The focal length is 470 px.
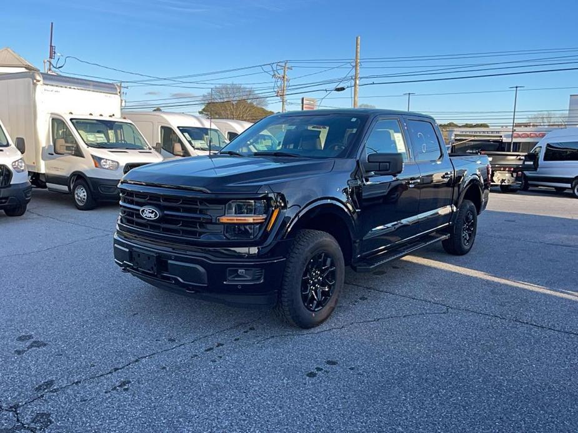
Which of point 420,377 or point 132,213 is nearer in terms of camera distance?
point 420,377

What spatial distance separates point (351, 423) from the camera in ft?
8.86

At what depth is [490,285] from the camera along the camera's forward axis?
535cm

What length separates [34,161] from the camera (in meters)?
11.0

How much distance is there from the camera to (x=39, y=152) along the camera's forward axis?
10844 millimetres

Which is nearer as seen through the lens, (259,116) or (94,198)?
(94,198)

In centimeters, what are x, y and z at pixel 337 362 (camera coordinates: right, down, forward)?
(35, 107, 341)

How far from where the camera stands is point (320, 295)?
4020 mm

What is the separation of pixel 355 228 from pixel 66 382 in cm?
260

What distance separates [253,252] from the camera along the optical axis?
3473 mm

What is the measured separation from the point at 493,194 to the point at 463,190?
1202 cm

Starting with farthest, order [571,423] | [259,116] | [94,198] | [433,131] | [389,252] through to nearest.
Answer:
[259,116]
[94,198]
[433,131]
[389,252]
[571,423]

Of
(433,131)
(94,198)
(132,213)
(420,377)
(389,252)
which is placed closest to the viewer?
(420,377)

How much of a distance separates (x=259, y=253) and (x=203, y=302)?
4.32ft

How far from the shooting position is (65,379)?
308cm

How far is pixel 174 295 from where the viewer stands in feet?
15.3

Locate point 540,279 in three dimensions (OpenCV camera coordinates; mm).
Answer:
(3026, 764, 5633)

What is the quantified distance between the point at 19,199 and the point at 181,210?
252 inches

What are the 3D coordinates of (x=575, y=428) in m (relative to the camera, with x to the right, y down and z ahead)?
(1.65, 1.22, 2.69)

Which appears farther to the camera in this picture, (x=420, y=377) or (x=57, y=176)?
(x=57, y=176)

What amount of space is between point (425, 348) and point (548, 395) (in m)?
0.90

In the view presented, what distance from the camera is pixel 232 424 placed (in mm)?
2662

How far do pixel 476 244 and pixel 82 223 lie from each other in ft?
22.7
